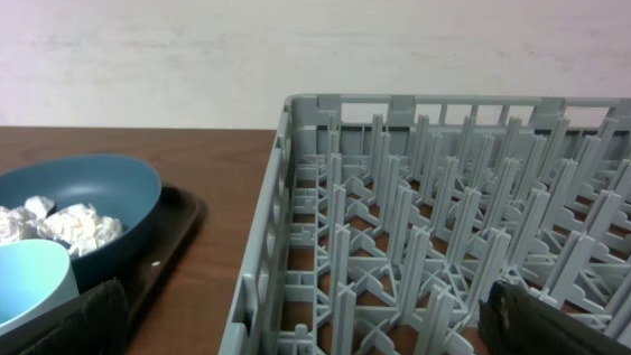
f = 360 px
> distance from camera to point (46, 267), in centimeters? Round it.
Somewhere near 23 cm.
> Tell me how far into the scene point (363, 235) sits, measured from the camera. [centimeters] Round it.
That's 34 cm.
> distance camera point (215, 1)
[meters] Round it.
Point (215, 1) sits about 0.52 m away.
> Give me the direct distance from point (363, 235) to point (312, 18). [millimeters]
My estimate is 346 mm.
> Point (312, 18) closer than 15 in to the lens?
No.
